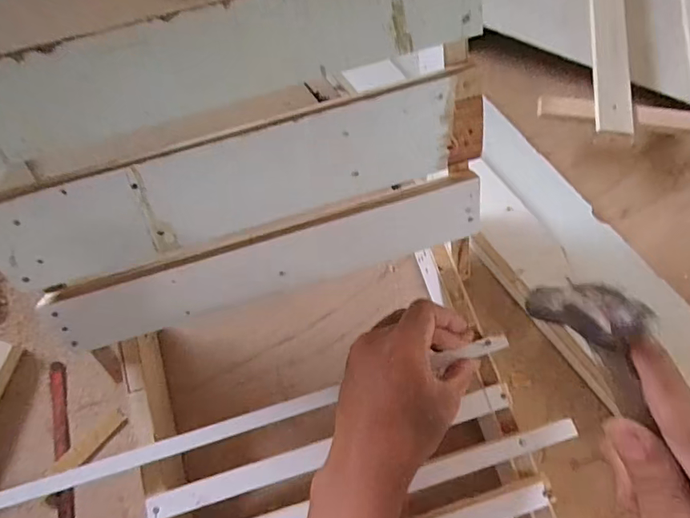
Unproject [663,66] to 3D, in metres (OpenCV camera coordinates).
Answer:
(0.336, -0.204, 0.494)

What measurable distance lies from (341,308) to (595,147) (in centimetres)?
31.9

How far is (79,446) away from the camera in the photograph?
15.85 inches

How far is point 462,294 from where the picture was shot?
393mm

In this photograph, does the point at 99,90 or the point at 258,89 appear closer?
the point at 99,90

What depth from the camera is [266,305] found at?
440mm

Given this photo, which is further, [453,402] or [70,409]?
[70,409]

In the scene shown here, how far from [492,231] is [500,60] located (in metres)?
0.218

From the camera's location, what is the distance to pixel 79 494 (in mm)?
381

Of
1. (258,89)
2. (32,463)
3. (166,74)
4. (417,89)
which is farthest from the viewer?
(258,89)

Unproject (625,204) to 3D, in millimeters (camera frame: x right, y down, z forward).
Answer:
(286, -56, 478)

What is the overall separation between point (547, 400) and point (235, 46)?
0.534 meters

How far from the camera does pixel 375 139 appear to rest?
303 millimetres

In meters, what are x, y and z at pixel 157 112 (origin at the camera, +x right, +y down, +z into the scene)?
(-0.212, -0.165, 0.505)

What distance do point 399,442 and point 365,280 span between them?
0.194 metres

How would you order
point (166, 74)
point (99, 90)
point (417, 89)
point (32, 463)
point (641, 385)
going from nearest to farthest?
point (641, 385) → point (417, 89) → point (32, 463) → point (99, 90) → point (166, 74)

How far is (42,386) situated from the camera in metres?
0.412

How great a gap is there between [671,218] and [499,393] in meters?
0.283

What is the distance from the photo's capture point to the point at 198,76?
54.5 cm

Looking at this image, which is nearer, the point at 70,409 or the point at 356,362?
the point at 356,362

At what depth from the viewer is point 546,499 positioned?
0.333 meters

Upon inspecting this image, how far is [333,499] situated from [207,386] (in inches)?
6.71

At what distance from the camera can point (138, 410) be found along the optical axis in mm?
360
